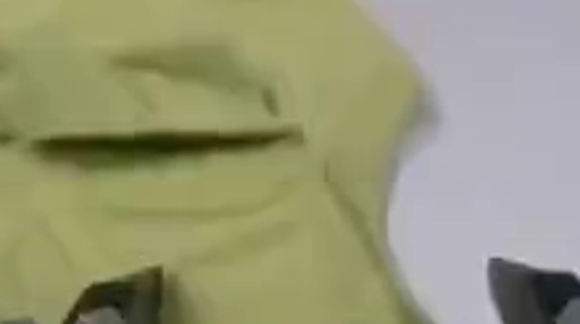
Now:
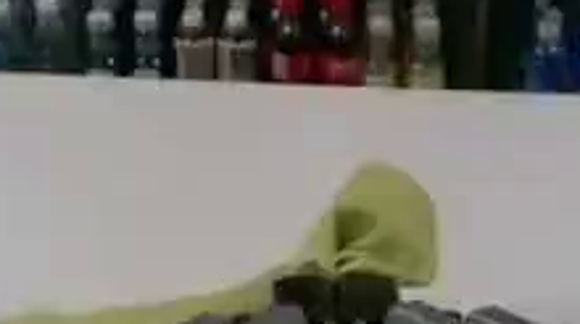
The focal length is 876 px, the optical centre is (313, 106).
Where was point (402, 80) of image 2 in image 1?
out of view
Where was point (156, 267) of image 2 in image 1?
out of view
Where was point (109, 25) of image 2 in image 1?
out of view
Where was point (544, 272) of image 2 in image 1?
[443, 17]
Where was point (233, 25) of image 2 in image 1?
out of view
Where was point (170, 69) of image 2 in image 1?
out of view
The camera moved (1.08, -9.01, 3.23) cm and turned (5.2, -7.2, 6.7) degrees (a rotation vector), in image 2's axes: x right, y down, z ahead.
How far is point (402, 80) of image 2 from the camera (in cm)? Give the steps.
Match in image 1: out of view, so can't triangulate
Depth ~ 135.2 cm
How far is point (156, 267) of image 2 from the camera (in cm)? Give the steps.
Match in image 1: out of view, so can't triangulate
Depth ~ 39.5 cm
